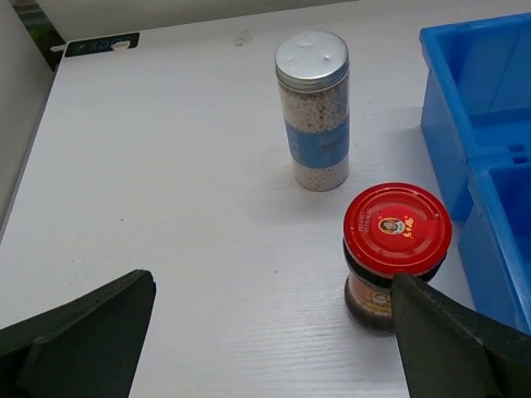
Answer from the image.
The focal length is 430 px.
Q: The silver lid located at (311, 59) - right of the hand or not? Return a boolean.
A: true
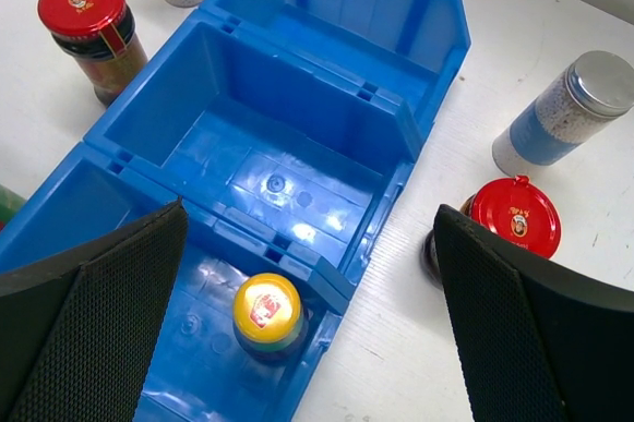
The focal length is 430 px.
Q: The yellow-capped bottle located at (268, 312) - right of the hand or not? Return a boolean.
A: false
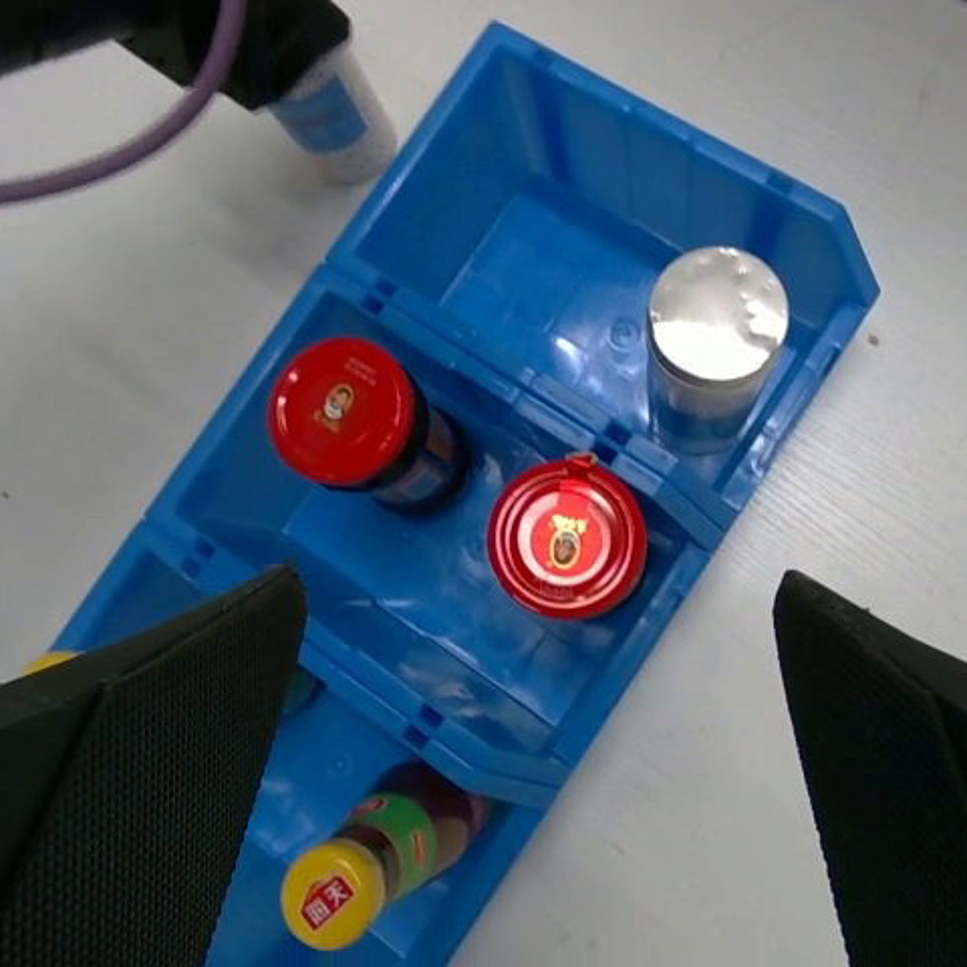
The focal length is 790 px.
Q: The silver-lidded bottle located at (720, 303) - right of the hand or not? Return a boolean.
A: true
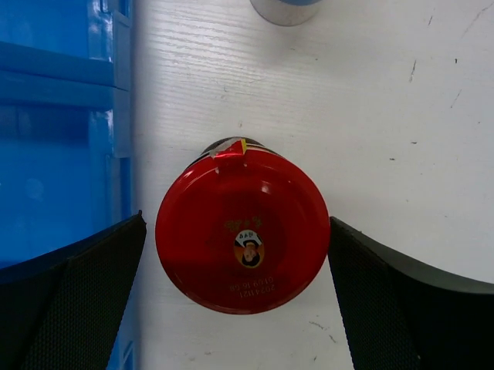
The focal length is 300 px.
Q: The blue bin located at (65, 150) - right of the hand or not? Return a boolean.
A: false
